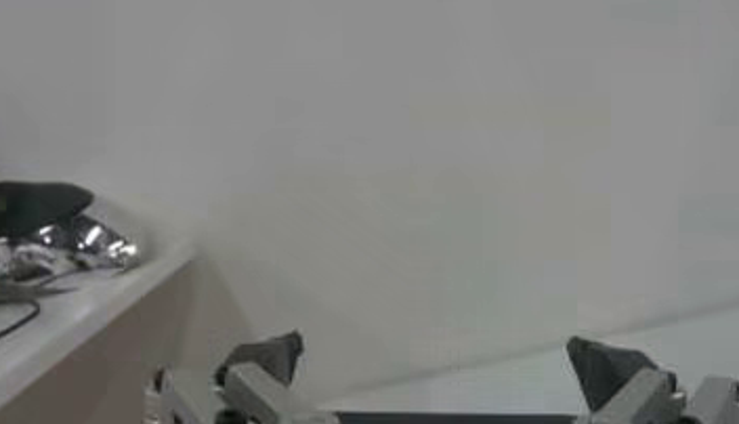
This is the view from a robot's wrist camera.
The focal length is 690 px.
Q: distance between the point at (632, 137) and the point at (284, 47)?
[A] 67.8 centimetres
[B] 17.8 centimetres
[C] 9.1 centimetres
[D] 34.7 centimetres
D
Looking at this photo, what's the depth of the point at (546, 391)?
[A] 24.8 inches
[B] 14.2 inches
A
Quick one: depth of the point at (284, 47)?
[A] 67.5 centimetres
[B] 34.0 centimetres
A
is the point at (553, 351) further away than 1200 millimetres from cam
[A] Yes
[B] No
B
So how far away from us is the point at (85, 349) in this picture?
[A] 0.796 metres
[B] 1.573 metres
A
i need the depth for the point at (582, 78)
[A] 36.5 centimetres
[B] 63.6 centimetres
B
